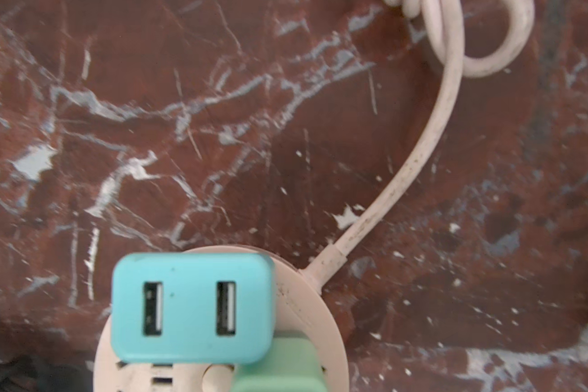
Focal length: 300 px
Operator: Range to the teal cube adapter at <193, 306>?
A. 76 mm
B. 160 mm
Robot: A
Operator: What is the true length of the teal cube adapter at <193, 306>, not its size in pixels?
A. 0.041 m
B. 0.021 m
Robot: A
